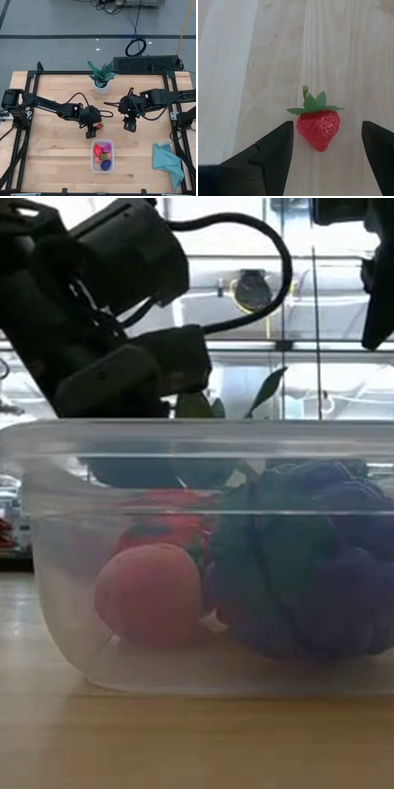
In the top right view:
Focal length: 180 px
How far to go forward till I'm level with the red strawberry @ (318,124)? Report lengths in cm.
around 1.1 cm
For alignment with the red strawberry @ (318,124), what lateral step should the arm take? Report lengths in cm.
0.6 cm left
